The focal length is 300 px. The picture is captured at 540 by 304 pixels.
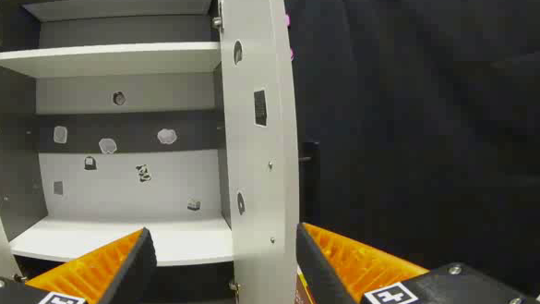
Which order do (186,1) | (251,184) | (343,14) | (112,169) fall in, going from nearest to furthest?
(251,184) → (186,1) → (112,169) → (343,14)

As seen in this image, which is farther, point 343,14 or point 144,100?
point 343,14

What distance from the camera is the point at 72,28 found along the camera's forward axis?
0.66 metres

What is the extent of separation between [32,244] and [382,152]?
1.26 meters

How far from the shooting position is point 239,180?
0.43 meters

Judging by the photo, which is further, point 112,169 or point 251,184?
point 112,169

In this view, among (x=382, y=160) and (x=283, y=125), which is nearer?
(x=283, y=125)

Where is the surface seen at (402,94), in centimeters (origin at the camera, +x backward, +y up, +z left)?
(-110.3, 23.2, -54.3)

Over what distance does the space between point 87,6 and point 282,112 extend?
671mm

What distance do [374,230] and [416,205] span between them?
10.21 inches

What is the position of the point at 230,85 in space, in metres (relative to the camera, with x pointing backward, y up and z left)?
(-0.430, 0.112, 0.059)

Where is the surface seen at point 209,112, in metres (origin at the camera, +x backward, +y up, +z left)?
(-0.854, 0.131, 0.179)

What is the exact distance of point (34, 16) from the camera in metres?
0.54

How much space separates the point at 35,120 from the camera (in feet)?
2.17

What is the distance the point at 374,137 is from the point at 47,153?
4.085 ft

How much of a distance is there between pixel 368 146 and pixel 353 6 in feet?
2.43

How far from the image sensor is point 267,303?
0.36 meters

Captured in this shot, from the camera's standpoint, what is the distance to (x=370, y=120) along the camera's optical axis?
4.125ft

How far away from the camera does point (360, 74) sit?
1.23 meters

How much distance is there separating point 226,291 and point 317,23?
1.17 metres

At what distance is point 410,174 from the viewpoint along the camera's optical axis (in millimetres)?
1102

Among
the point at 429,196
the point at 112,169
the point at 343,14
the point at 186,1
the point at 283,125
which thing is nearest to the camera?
the point at 283,125

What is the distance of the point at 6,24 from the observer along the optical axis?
40.8 centimetres
